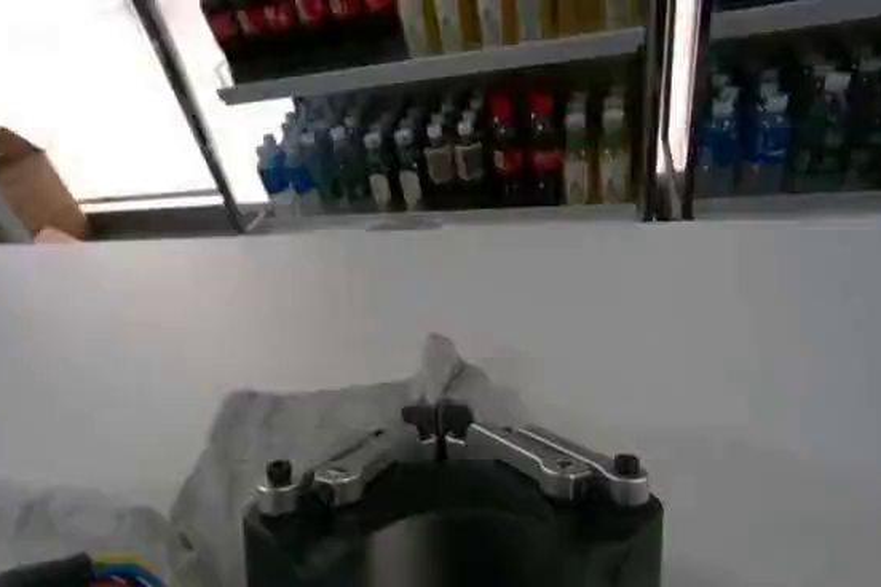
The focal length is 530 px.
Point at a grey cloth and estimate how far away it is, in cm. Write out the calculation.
Pixel: (297, 426)
Edges: (175, 525), (462, 359)
Size in the image = sqrt((462 - 175)^2 + (525 - 359)^2) = 332 px
True size: about 14.2 cm
Distance from the camera = focal length * true size / size in the image = 530 * 14.2 / 332 = 22.7 cm
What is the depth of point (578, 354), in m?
0.247
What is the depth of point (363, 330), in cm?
29.4
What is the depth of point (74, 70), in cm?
209.1
